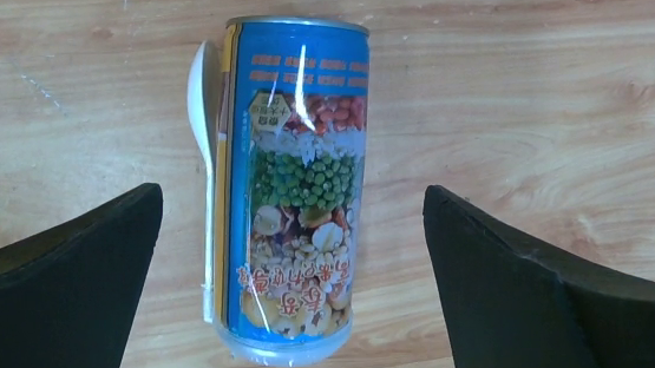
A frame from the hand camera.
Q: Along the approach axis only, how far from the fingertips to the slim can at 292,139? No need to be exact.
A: 0.04 meters along the approach axis.
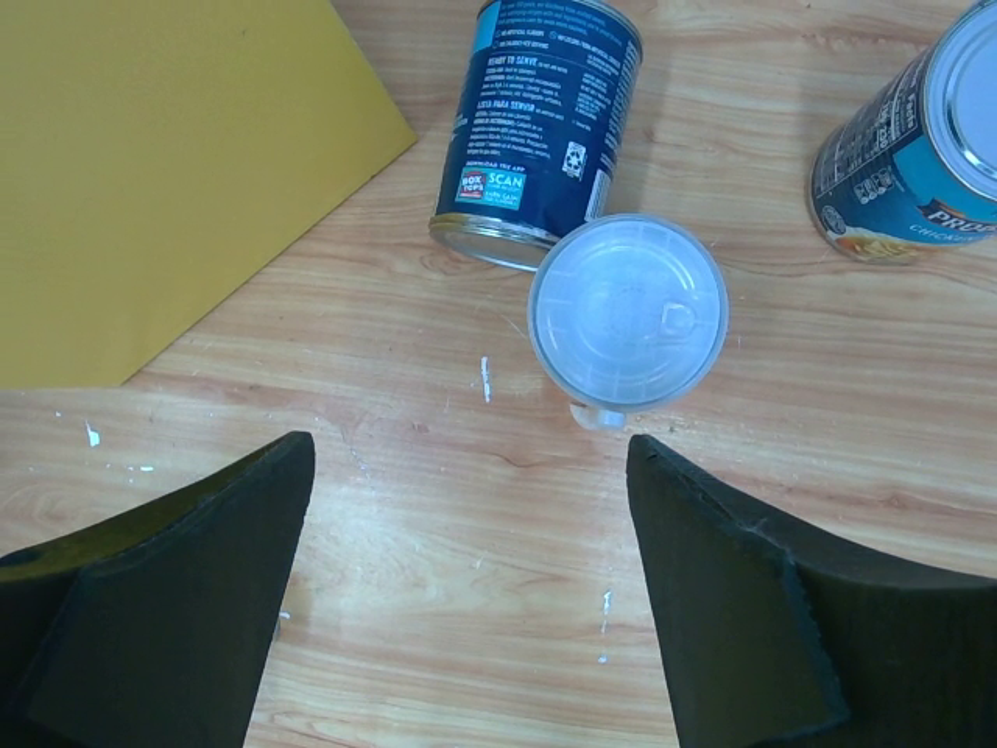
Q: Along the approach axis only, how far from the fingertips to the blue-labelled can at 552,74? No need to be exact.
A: 0.19 meters along the approach axis.
